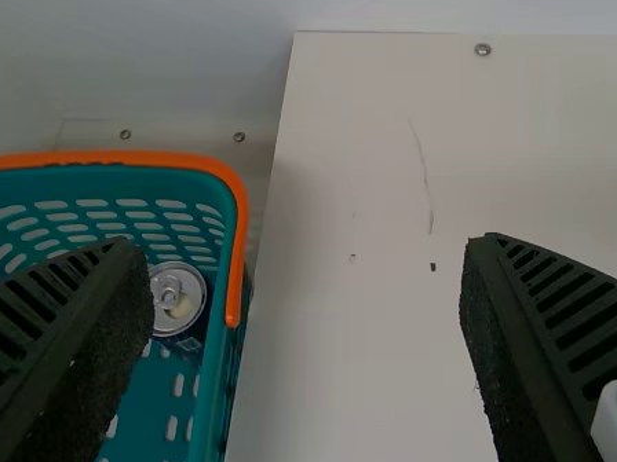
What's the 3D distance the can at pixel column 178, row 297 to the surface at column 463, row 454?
21.2 centimeters
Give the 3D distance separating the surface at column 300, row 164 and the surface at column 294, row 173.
1.0 centimeters
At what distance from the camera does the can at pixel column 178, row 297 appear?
38.0 centimeters
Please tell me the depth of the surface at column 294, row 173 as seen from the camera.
42.4 centimeters
